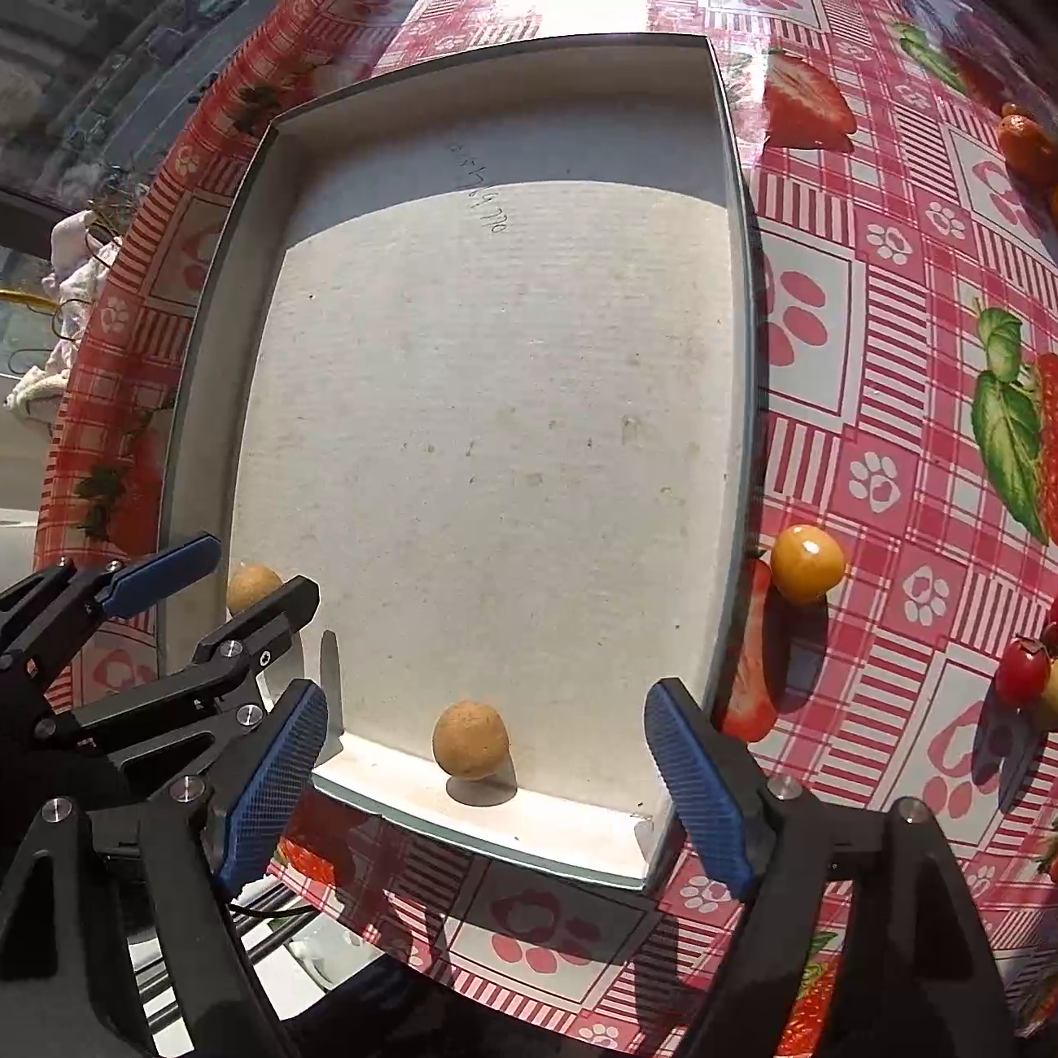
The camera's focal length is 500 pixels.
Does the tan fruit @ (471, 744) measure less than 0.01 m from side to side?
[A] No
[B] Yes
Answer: A
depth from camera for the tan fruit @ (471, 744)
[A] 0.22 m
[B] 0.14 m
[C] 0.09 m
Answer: B
